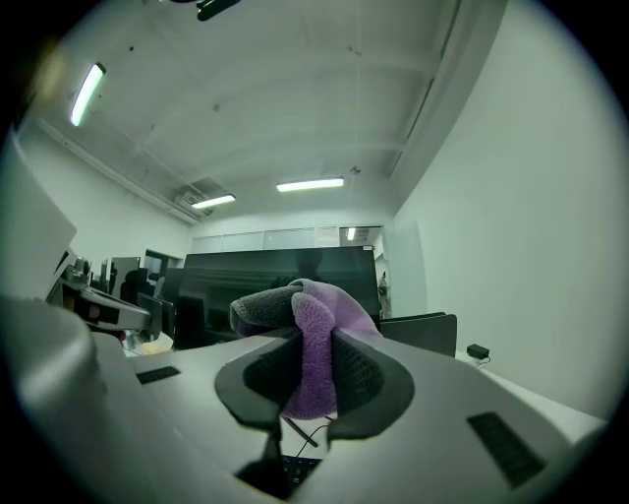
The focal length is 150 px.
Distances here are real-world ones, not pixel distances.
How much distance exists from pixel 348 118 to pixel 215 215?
4.09m

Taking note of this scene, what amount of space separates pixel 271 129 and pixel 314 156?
3.268 feet

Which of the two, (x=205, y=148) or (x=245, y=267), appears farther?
(x=205, y=148)

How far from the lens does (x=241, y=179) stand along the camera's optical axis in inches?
129.76

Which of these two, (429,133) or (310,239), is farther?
(310,239)

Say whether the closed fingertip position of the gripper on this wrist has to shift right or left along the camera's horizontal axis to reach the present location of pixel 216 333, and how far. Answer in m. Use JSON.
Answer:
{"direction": "left", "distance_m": 0.277}

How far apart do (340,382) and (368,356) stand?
0.138ft

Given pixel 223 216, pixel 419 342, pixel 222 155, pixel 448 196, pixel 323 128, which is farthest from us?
pixel 223 216

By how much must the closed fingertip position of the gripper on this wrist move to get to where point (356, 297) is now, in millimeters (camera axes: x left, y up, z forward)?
(-96, -49, 237)

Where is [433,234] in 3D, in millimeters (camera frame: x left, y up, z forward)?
(-1525, 267, 1691)

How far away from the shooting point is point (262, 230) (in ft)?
11.28

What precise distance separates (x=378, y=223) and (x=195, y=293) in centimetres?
331.5

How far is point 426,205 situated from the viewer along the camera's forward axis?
6.012ft

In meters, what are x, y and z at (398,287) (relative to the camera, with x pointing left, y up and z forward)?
(-1.543, -0.641, 2.669)

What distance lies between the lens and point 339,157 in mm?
2777

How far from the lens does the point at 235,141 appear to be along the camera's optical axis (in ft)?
7.45

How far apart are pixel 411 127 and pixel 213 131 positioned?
355.5 centimetres

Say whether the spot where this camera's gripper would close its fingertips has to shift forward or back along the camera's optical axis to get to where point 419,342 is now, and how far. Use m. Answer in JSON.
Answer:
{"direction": "forward", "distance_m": 0.258}

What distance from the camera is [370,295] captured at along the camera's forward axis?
342 millimetres

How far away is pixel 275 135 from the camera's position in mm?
2290

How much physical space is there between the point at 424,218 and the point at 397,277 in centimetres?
127.7

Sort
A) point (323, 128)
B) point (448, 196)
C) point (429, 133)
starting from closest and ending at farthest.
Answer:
point (448, 196)
point (429, 133)
point (323, 128)

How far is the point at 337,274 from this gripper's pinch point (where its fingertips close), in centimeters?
26.7

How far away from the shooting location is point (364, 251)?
382 millimetres

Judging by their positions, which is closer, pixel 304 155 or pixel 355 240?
pixel 304 155

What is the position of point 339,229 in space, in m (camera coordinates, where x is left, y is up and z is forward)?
(-0.457, 0.553, 3.261)

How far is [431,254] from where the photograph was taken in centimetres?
173.6
